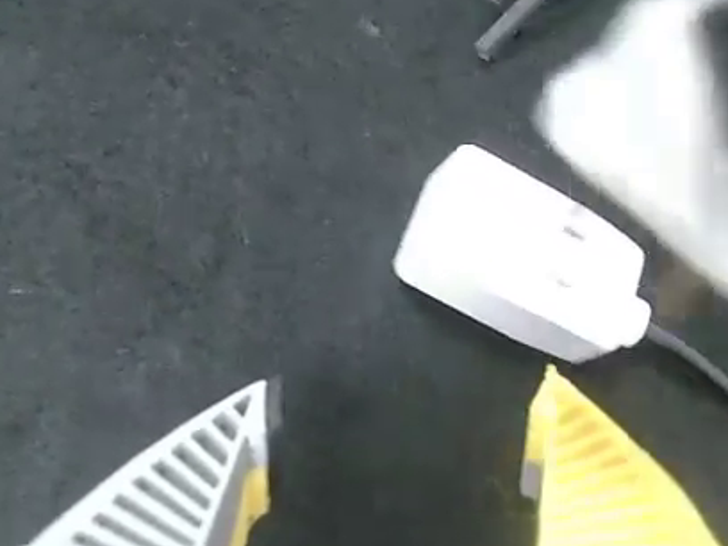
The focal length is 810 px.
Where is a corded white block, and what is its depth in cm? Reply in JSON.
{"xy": [521, 254], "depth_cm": 17.0}
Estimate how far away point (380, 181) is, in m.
0.192
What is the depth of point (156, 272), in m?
0.171
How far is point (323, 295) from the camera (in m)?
0.179
